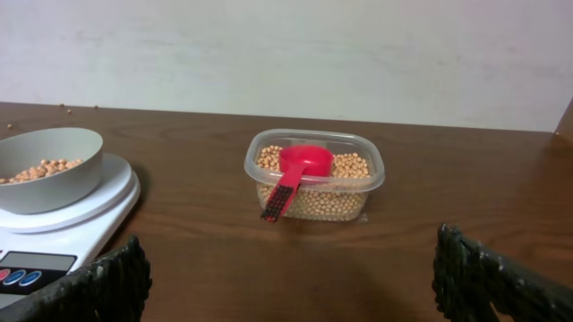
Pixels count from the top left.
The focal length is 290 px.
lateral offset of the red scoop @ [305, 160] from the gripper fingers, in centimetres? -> 2.4 cm right.
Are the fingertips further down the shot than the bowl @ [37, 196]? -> Yes.
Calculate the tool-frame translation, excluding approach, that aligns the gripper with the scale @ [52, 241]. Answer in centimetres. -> 22.6 cm left, 11.7 cm down.
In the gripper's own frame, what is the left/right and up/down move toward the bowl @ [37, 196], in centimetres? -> 23.1 cm left, 7.2 cm down.
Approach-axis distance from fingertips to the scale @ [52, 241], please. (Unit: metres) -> 0.148 m.
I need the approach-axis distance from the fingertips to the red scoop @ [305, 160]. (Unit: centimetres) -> 24.2 cm.
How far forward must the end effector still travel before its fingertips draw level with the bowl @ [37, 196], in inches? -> 6.1 in.
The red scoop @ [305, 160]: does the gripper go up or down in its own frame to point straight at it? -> Down.
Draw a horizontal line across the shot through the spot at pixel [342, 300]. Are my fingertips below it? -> No.
